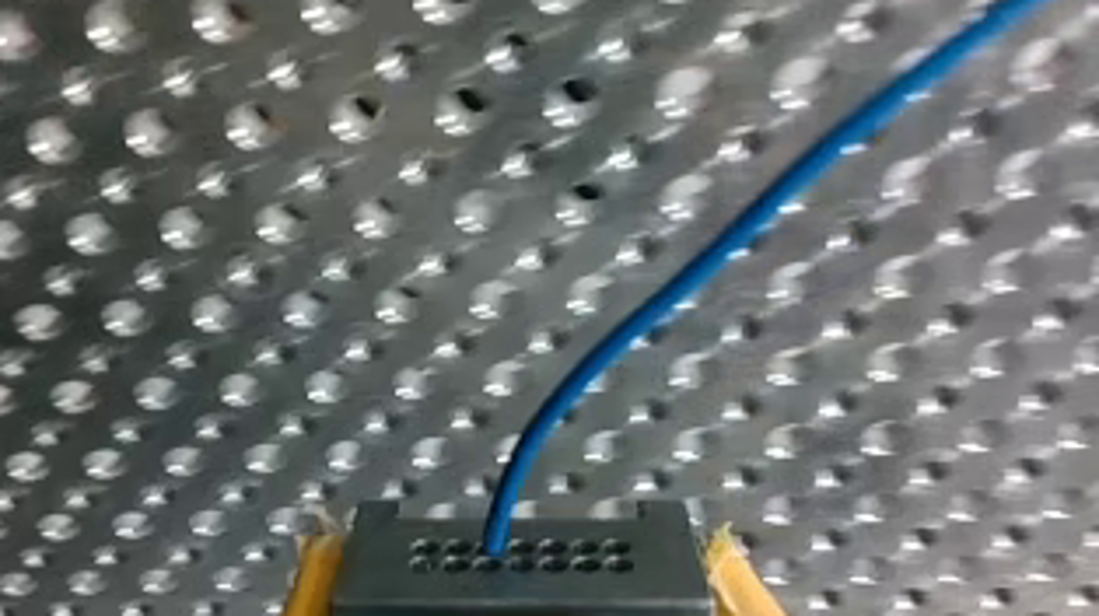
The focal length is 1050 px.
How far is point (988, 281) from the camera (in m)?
0.20
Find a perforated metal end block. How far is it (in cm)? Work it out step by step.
Pixel: (582, 610)
Opposite edges: (333, 595), (708, 591)
Size in the image = sqrt((708 - 333)^2 + (595 - 591)^2) = 375 px
Physical size: about 4.0 cm
Distance from the camera = focal length * physical size / size in the image = 1050 * 4.0 / 375 = 11.2 cm
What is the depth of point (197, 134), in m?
0.20
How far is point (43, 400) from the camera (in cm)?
24.4
